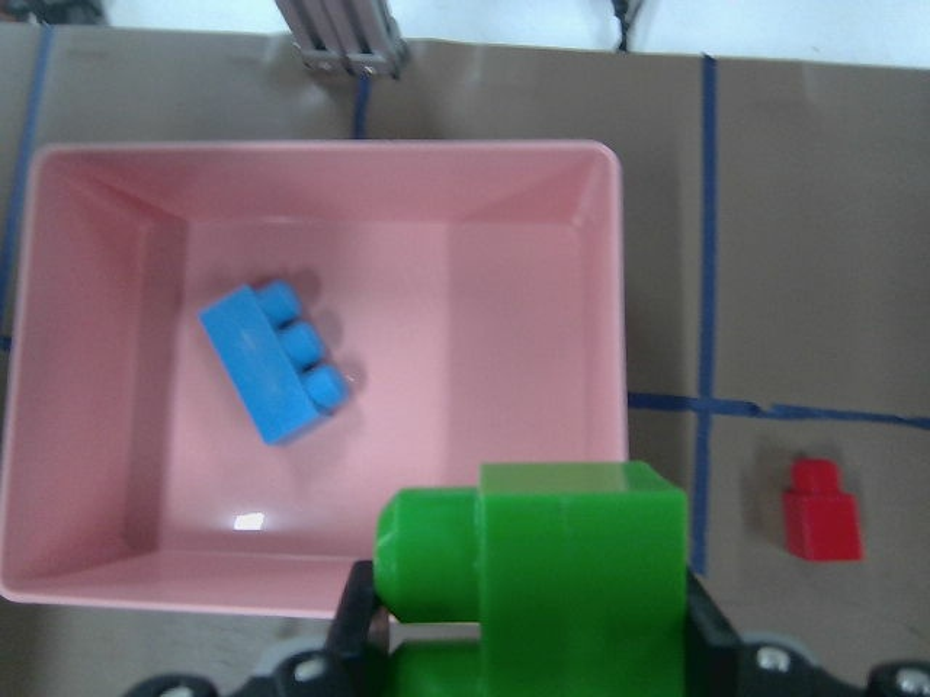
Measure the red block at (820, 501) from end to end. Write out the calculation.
Real size ≈ 5.8 cm
Edges: (817, 459), (825, 559)
Apparent size = sqrt((825 - 817)^2 + (559 - 459)^2) = 100 px
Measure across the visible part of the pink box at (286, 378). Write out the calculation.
Real size ≈ 32.4 cm
Edges: (12, 378), (622, 378)
Apparent size = 622 - 12 = 610 px
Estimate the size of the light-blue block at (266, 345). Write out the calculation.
Real size ≈ 9.8 cm
Edges: (235, 290), (311, 422)
Apparent size = sqrt((311 - 235)^2 + (422 - 290)^2) = 152 px
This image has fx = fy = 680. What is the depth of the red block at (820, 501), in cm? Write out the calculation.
Distance from the camera = focal length * real size / apparent size = 680 * 5.8 / 100 = 39.4 cm
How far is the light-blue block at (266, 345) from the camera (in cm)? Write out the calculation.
Distance from the camera = focal length * real size / apparent size = 680 * 9.8 / 152 = 43.8 cm
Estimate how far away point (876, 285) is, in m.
0.435
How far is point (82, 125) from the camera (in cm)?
49.0
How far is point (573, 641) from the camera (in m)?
0.123
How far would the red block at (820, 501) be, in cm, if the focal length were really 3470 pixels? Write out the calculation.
Distance from the camera = focal length * real size / apparent size = 3470 * 5.8 / 100 = 201.3 cm
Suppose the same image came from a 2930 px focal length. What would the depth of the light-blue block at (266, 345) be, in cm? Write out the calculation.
Distance from the camera = focal length * real size / apparent size = 2930 * 9.8 / 152 = 188.9 cm
